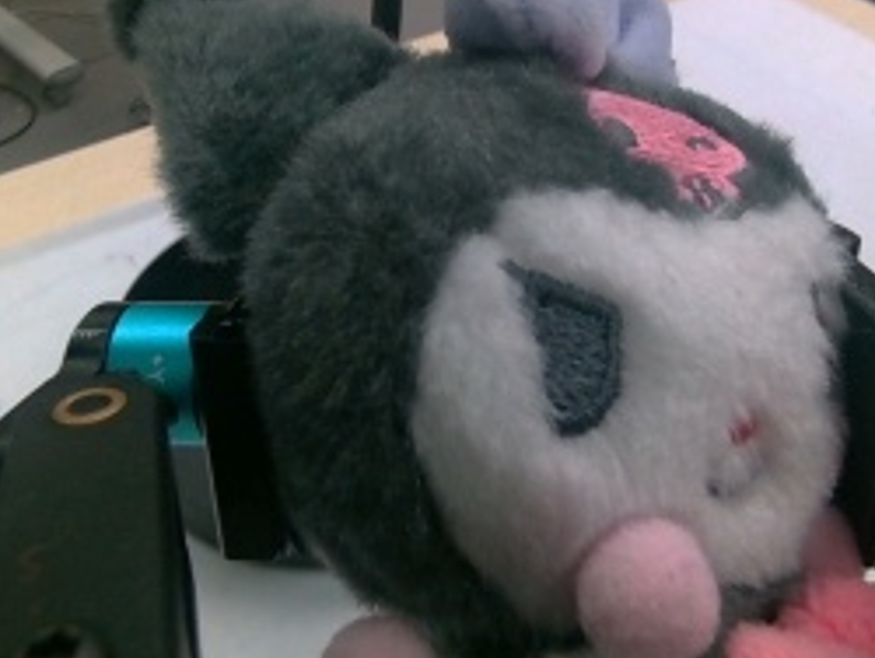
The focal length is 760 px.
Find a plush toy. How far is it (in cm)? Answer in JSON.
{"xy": [533, 246], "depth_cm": 6.8}
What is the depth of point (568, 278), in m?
0.068
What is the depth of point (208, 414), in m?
0.084
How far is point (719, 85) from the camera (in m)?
0.502
